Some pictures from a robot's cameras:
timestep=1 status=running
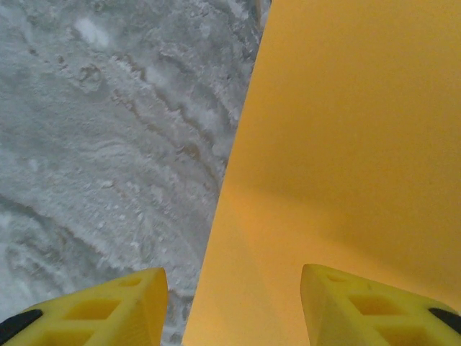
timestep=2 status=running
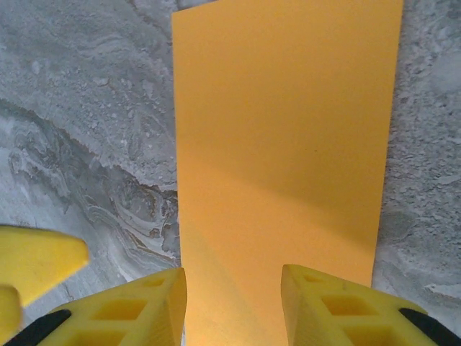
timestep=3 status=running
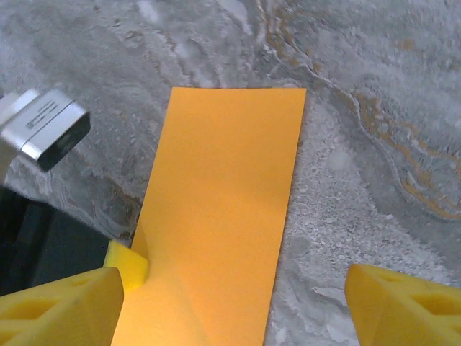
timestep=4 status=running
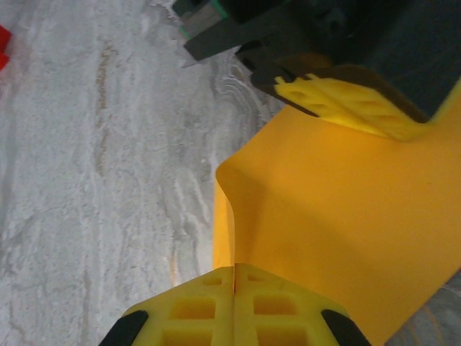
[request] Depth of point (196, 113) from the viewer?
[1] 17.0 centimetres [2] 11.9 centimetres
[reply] [1]
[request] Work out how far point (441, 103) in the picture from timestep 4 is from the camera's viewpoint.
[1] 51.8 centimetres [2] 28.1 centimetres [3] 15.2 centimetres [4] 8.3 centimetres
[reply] [4]
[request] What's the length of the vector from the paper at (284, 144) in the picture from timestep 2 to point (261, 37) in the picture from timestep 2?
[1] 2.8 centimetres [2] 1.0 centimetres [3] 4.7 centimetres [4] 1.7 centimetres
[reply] [3]
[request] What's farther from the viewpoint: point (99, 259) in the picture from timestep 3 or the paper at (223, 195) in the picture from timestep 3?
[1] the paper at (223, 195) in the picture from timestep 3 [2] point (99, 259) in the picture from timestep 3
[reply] [1]
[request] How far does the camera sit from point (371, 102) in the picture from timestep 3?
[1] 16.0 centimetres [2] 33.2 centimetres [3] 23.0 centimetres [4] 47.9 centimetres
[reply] [1]
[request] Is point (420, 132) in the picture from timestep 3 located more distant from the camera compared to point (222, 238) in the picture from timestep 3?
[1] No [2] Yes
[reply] [1]
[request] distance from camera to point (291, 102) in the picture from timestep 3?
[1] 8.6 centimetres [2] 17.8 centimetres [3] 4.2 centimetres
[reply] [2]
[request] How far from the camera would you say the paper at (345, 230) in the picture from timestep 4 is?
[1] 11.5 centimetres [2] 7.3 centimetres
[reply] [1]
